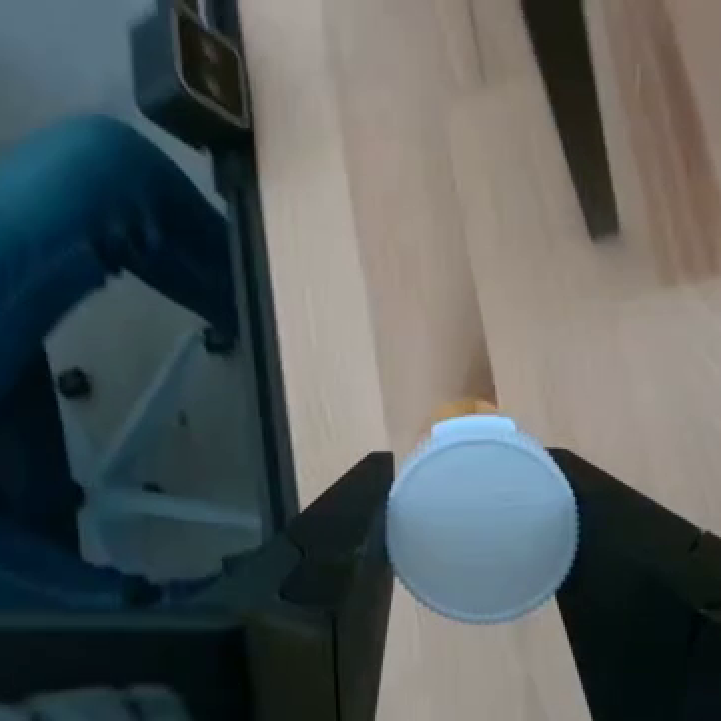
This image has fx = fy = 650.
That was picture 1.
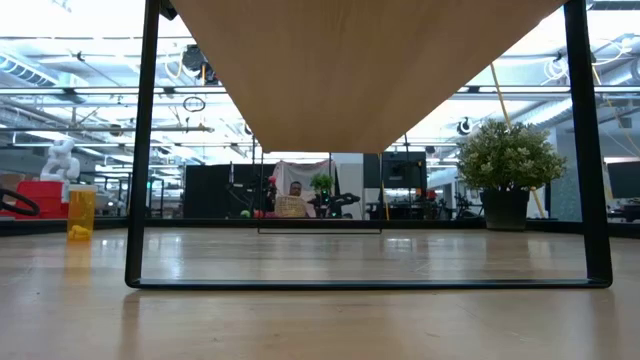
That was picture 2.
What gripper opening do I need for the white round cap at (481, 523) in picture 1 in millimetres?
25 mm
